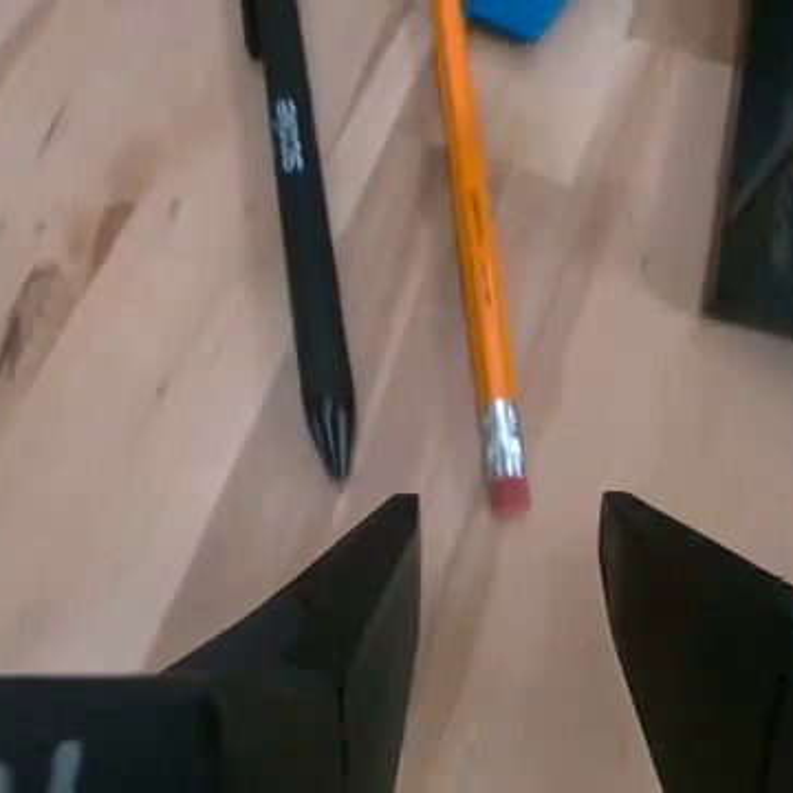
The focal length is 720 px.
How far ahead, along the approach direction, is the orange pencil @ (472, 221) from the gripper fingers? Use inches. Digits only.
2.3

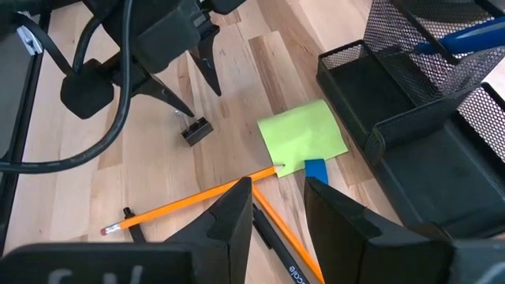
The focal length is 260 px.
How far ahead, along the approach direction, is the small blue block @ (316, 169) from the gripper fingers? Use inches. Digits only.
5.0

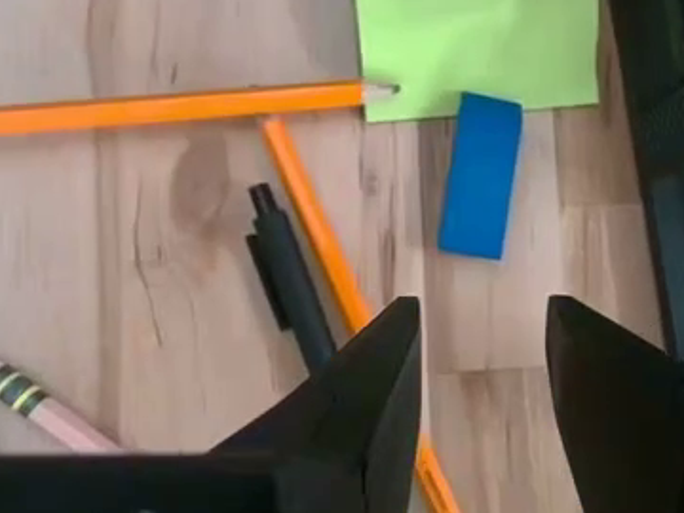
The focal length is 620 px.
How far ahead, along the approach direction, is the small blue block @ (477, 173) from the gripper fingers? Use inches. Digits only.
3.3

